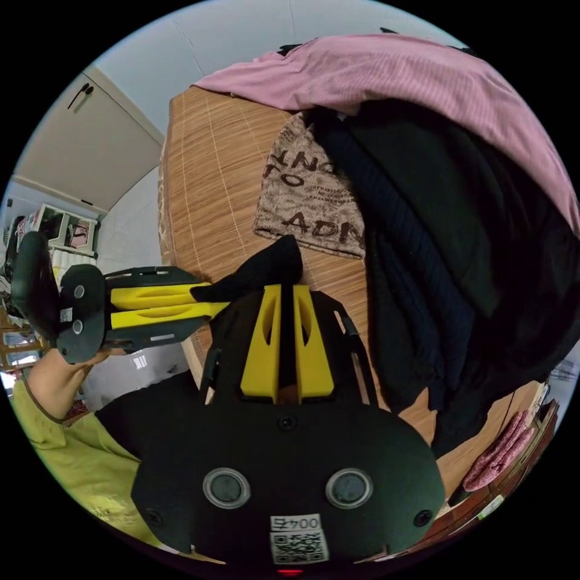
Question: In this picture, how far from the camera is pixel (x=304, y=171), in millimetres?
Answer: Maybe 299 mm.

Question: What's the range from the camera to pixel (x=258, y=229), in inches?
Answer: It's roughly 12.1 in from the lens.

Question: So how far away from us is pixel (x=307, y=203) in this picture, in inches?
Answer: Estimated at 11.6 in.

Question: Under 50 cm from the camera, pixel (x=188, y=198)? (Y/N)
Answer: Y

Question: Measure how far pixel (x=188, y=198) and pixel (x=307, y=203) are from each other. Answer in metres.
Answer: 0.289 m or so.

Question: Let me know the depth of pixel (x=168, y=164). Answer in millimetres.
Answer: Approximately 345 mm.

